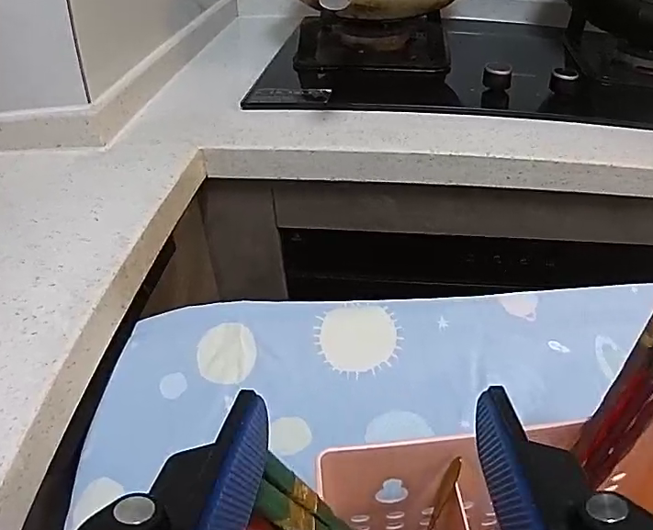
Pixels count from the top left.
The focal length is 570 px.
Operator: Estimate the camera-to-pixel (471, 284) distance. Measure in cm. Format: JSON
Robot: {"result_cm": 72.7}
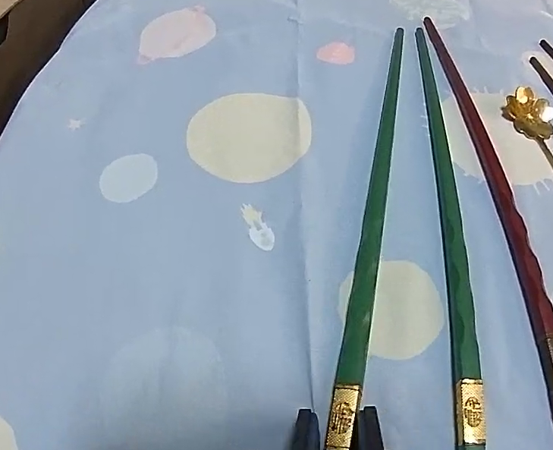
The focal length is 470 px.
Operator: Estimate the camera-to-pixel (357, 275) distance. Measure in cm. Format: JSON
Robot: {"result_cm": 14.9}
